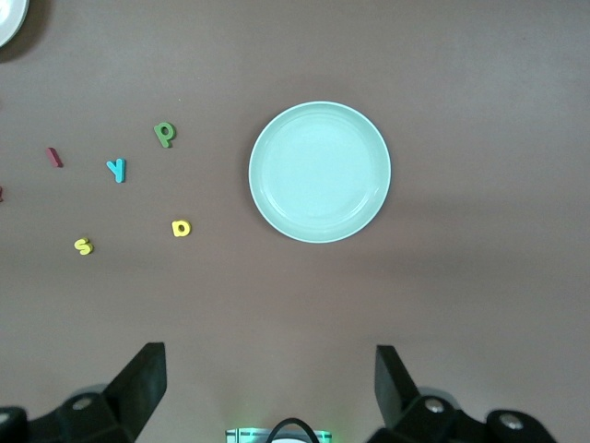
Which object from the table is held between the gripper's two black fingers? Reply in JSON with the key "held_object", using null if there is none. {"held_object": null}
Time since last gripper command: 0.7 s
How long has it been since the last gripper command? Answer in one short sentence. It has been 0.7 s since the last gripper command.
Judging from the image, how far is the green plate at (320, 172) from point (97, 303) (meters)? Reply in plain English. About 0.421 m apart.
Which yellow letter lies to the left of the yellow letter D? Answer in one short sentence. The yellow letter S lies to the left of the yellow D.
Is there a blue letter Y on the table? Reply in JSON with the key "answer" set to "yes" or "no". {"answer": "yes"}
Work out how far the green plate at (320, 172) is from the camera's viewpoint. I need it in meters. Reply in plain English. 0.517 m.
